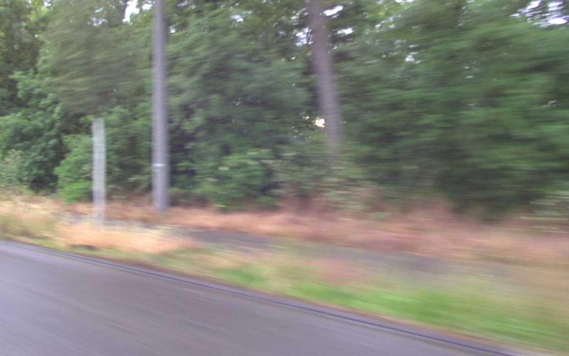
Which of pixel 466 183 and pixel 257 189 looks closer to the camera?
pixel 466 183

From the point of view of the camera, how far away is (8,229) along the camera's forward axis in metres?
9.32

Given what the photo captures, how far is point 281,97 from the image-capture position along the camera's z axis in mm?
16719

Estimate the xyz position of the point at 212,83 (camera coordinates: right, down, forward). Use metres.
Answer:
(-2.30, -2.95, 14.44)

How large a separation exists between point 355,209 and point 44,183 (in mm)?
16444

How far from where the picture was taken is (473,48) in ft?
33.8

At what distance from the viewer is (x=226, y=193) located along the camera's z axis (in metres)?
13.8

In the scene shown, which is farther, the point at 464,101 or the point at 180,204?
the point at 180,204

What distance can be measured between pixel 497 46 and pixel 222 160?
766cm

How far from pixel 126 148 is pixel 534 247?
13.0m

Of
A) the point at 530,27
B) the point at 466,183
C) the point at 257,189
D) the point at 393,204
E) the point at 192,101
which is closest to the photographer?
the point at 530,27

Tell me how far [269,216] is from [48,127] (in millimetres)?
14545

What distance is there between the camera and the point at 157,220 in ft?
42.3

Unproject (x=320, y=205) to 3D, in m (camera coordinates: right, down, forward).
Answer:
(0.88, 0.69, 12.24)

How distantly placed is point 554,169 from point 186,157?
1222 centimetres

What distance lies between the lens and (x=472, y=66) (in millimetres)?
10802

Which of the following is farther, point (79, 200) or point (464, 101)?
point (79, 200)

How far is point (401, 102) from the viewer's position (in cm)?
1225

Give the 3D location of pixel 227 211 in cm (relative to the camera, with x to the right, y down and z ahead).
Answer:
(-178, 102, 1408)

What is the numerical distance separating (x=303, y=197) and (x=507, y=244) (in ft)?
18.4

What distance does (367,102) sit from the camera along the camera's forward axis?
14039 mm

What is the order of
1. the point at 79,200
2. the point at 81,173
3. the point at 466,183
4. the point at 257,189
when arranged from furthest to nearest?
the point at 81,173 > the point at 79,200 > the point at 257,189 > the point at 466,183

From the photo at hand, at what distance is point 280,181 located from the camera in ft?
49.8
